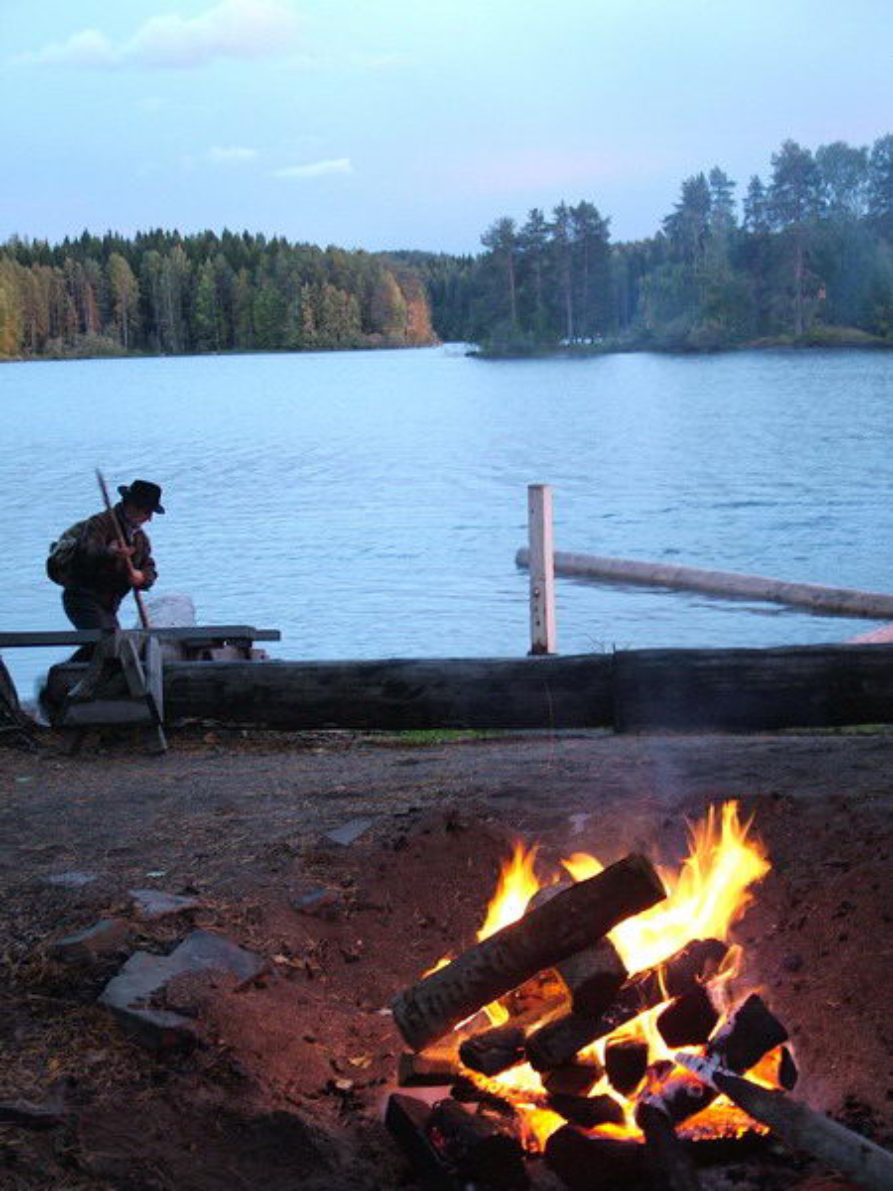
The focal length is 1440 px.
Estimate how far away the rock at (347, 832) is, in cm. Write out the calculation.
Edge pixels: (329, 843), (373, 820)
Actual size ≈ 18.9 cm
Size in pixels = √((373 - 329)² + (843 - 820)²) = 50 px
Distance = focal length × actual size / size in pixels = 1440 × 18.9 / 50 = 544.3 cm
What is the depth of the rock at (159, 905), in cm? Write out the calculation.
Edge pixels: (131, 905), (200, 905)
Actual size ≈ 22.1 cm
Size in pixels = 200 - 131 = 69 px
Distance = focal length × actual size / size in pixels = 1440 × 22.1 / 69 = 461.2 cm
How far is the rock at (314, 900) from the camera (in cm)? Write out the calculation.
Edge pixels: (290, 903), (344, 903)
Actual size ≈ 17.9 cm
Size in pixels = 344 - 290 = 54 px
Distance = focal length × actual size / size in pixels = 1440 × 17.9 / 54 = 477.3 cm
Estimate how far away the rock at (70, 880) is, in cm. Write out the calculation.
Edge pixels: (45, 880), (95, 880)
Actual size ≈ 17.6 cm
Size in pixels = 95 - 45 = 50 px
Distance = focal length × actual size / size in pixels = 1440 × 17.6 / 50 = 506.9 cm
